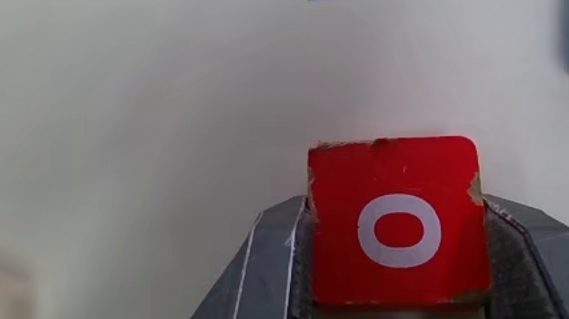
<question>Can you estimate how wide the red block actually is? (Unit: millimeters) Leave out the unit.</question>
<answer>29</answer>
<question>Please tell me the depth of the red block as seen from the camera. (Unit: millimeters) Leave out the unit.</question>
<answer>95</answer>
